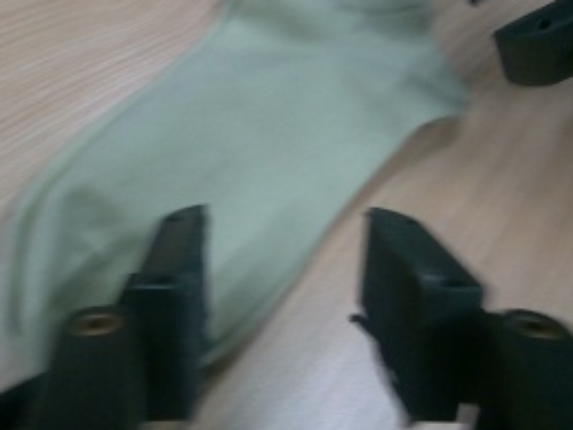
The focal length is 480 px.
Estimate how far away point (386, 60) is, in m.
0.19
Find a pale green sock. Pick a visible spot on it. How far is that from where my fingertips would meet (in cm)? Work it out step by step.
Where the fingertips would meet: pixel (283, 263), depth ≈ 11.4 cm
Pale green sock: pixel (261, 133), depth ≈ 16.4 cm
Ahead = object depth − fingertip depth = 16.4 − 11.4 = 5.0 cm
Right of the fingertips ≈ -0.3 cm
Down from the fingertips ≈ -4.1 cm
Distance = √(ahead² + right² + down²) = √(5.0² + (-0.3)² + (-4.1)²) = 6.5 cm
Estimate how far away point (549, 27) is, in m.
0.14
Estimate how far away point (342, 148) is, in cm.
16.9
